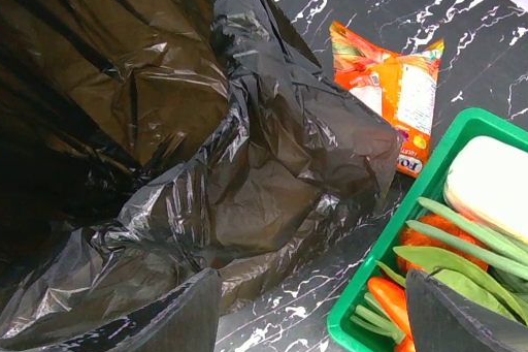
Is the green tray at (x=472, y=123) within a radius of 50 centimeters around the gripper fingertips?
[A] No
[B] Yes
B
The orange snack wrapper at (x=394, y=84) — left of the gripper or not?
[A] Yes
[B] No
B
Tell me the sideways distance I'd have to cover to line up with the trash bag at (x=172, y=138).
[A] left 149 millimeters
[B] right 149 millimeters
A
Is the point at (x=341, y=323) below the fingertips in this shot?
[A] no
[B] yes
B
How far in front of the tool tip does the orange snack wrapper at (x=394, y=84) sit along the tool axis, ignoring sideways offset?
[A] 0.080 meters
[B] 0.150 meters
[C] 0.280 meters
C
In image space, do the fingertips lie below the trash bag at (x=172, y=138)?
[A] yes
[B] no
A
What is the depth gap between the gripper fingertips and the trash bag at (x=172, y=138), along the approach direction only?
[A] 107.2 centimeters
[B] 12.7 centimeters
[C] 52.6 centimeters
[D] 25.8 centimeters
D
